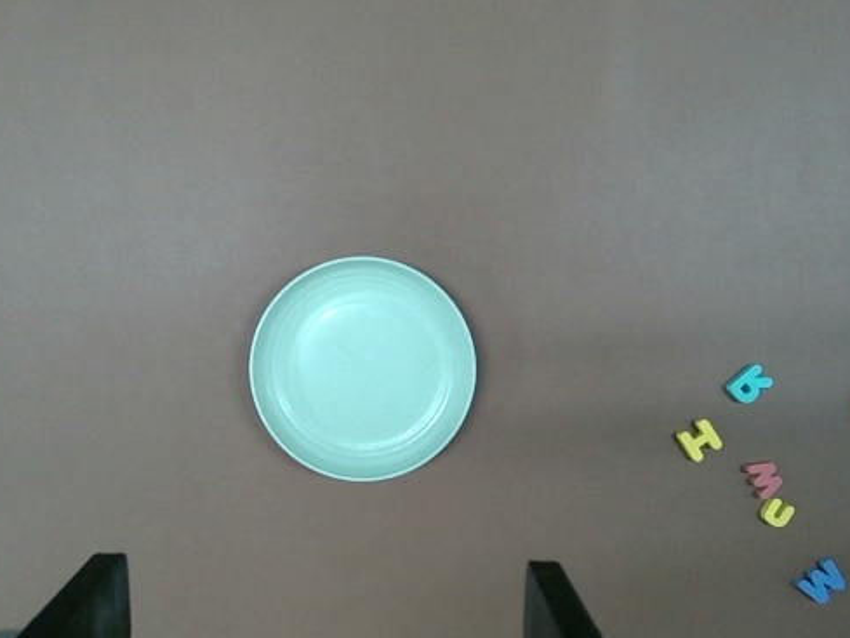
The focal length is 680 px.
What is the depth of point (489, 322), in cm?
61.4
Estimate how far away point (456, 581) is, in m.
0.64
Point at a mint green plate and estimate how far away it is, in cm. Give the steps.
Position in the image: (362, 362)
Edge pixels: (251, 369), (475, 369)
Size in the image = 475 - 251 = 224 px
Physical size ≈ 19.8 cm
Depth = focal length × physical size / size in the image = 680 × 19.8 / 224 = 60.1 cm
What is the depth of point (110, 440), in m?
0.63
